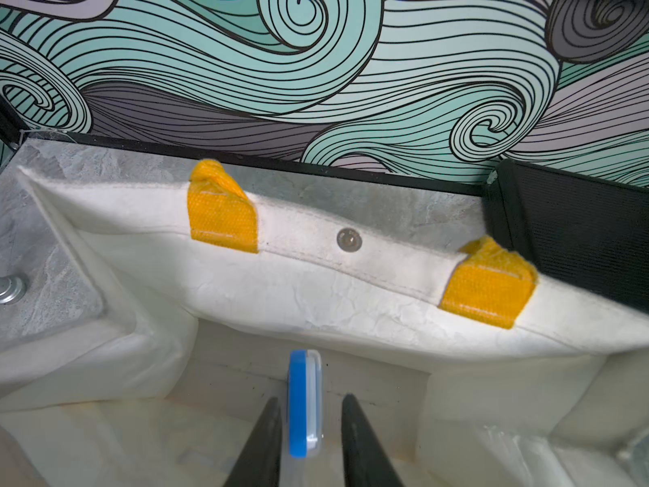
Determine whether the surface at <339, 156> is positioned farther from the camera than the canvas bag near <307, 290>. -> Yep.
Can you measure the metal snap near <349, 240> to the canvas bag near <307, 290> in millimeters? Digits only. -> 40
Please determine how far apart the surface at <633, 365> and the surface at <165, 87> are. Report lengths in millimeters. Digits only. -> 496
Is the metal snap near <349, 240> in front of the surface at <414, 166>, as seen from the camera? -> Yep.
What distance separates the surface at <426, 140> from the camera in millimeters? Digits only. -> 430
the depth at the surface at <633, 365> in millimeters? Digits only. -> 128
Which is at a greater distance from the camera, the surface at <546, 113> or the surface at <110, 218>? -> surface at <546, 113>
